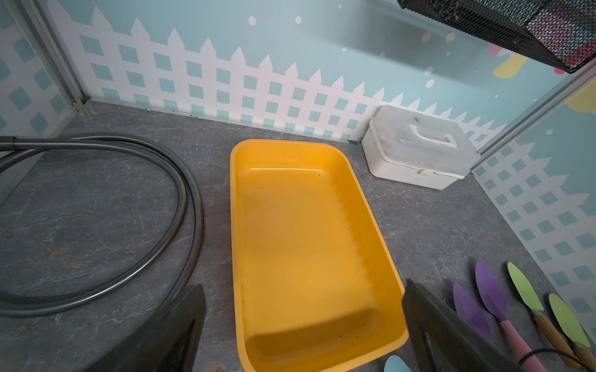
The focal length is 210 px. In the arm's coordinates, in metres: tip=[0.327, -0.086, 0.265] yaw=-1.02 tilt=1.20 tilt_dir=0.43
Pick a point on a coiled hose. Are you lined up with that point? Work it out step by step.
Coiled hose: pixel (123, 143)
Going straight down, the gripper lands at: (248, 347)
Offset right in the image ≈ -0.272 m
Offset up in the image ≈ 0.274 m
Image right, in the arm's axes = (cos(yaw), sin(yaw)) = (cos(-1.02), sin(-1.02)) = (0.523, -0.852)
Image up, in the arm's axes = (-sin(yaw), cos(yaw)) = (0.852, 0.523)
Move = offset right × image right + offset up × image up = -0.272 × (0.523, -0.852) + 0.274 × (0.852, 0.523) = (0.091, 0.375) m
Target = tip + move = (0.327, -0.086) + (0.091, 0.375) = (0.418, 0.289) m
Distance to move = √(0.091² + 0.375²) = 0.386 m
Lined up (within 0.02 m)? 0.386 ≥ 0.02, so no
